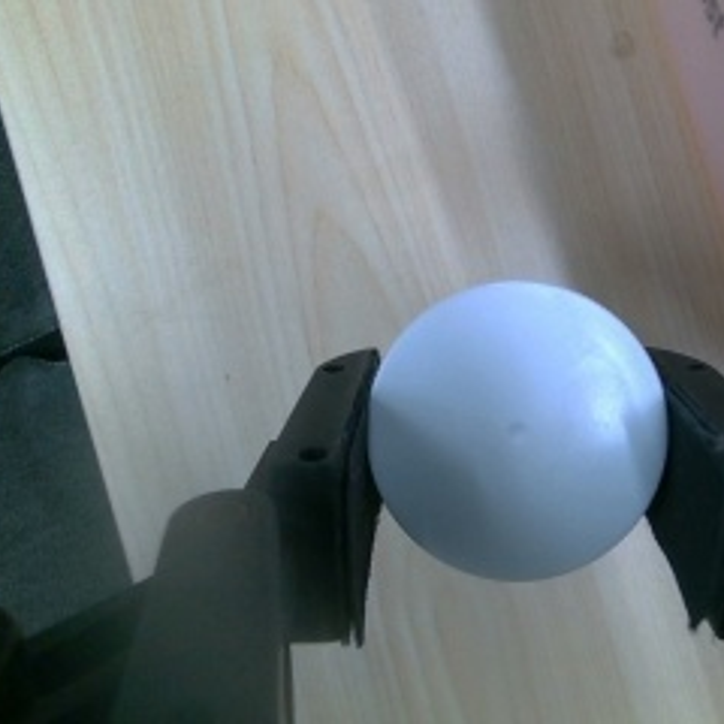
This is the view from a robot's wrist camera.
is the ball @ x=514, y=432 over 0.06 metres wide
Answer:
no
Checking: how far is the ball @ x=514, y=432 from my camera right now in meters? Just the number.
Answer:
0.083
